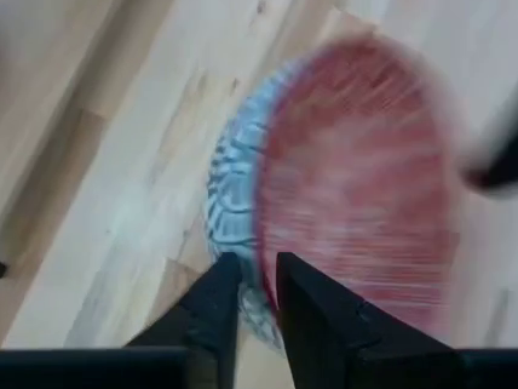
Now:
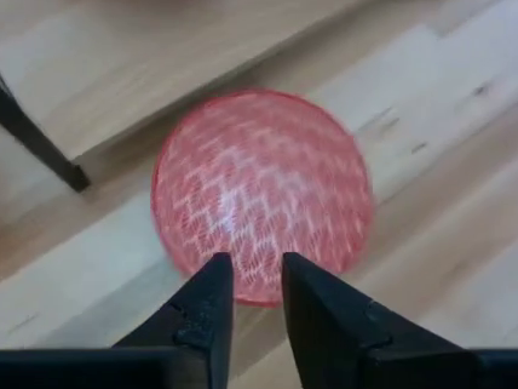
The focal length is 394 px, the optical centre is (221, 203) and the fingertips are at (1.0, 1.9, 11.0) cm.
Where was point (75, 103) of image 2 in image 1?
out of view
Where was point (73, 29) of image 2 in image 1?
out of view
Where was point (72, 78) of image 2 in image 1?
out of view
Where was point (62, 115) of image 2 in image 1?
out of view
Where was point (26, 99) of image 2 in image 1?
out of view
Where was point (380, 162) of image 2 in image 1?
[211, 117]
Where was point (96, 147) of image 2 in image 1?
out of view
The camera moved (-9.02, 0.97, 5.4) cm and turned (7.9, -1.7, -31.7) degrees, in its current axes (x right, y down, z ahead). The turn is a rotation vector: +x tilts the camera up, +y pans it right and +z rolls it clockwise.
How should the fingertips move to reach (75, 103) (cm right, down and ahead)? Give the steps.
Same point in image 1: out of view, so can't triangulate
Depth ≈ 23.0 cm
Right of the camera = (x − centre x) × depth / focal length = (75 − 221) × 23.0 / 394 = -8.5 cm
Down from the camera = (y − centre y) × depth / focal length = (103 − 203) × 23.0 / 394 = -5.8 cm
Offset = (right, down, depth) − fingertips = (-8.5, -5.8, 23.0) − (1.0, 1.9, 11.0) = (-9.5, -7.7, 12.0) cm
Between the fingers? no
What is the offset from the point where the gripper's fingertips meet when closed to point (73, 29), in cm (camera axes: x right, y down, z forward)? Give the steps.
Same point in image 1: out of view, so can't triangulate
Depth ≈ 24.1 cm
Right of the camera ≈ -9.2 cm
Down from the camera ≈ -10.7 cm
Offset = (right, down, depth) − fingertips = (-9.2, -10.7, 24.1) − (1.0, 1.9, 11.0) = (-10.2, -12.6, 13.1) cm
Between the fingers? no
